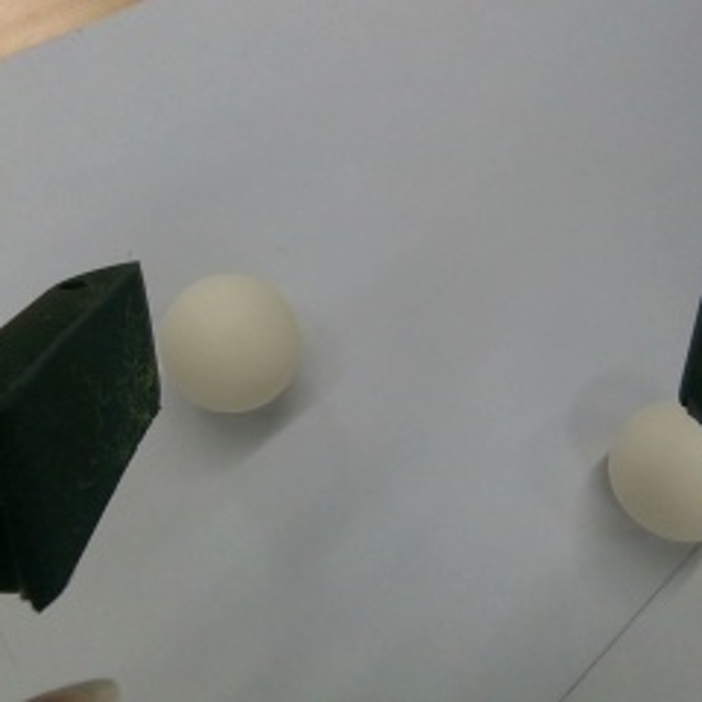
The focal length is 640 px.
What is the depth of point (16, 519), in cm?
6.7
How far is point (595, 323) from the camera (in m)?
0.224
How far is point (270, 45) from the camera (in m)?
0.269
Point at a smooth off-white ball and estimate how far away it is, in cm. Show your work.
Pixel: (232, 340)
Edges: (229, 276), (229, 410)
Size in the image = 410 - 276 = 134 px
True size ~ 3.7 cm
Distance from the camera = focal length * true size / size in the image = 640 * 3.7 / 134 = 17.7 cm
